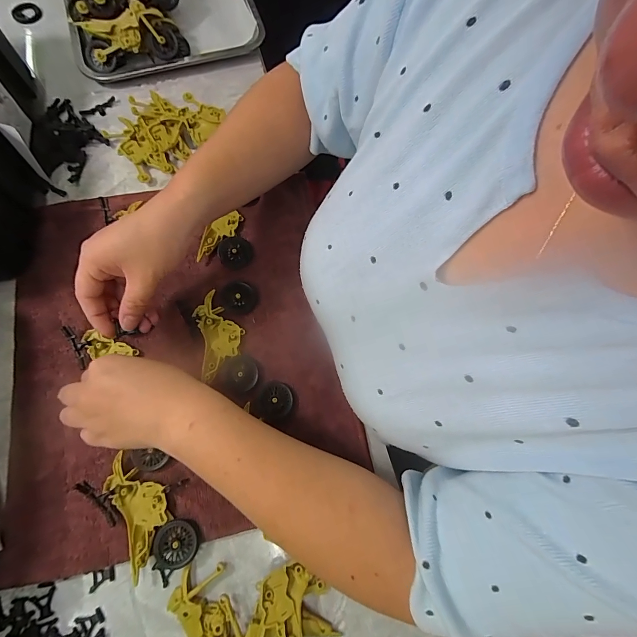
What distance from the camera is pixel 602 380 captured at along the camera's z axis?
151 millimetres

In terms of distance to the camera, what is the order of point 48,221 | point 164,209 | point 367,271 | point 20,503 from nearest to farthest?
1. point 367,271
2. point 164,209
3. point 20,503
4. point 48,221

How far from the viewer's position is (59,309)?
362 millimetres

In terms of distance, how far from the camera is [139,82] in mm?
464

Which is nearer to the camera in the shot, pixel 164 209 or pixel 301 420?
pixel 164 209

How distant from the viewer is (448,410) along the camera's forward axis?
21.0 centimetres

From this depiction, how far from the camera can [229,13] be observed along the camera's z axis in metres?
0.506

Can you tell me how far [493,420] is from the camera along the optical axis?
191 millimetres

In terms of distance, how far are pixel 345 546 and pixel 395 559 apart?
1.28 inches

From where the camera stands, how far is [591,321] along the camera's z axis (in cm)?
15.2

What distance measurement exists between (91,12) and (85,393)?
520mm

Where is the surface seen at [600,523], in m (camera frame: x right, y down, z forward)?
(0.136, 0.099, 0.160)

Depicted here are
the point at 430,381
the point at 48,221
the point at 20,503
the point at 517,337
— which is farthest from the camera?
the point at 48,221

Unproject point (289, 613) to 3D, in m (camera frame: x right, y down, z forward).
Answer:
(-0.024, 0.250, 0.280)

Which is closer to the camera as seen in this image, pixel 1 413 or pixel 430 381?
pixel 430 381

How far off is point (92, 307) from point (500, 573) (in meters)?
0.344

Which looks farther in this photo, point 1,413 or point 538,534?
point 1,413

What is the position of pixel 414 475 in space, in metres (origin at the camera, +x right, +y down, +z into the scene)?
(0.080, 0.132, 0.278)

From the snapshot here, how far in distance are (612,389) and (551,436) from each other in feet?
0.127

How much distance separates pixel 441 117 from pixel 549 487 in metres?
0.216

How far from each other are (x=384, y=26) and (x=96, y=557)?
0.481 meters

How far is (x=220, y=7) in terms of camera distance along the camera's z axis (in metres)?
0.509

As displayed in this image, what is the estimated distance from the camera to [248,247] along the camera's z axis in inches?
15.51
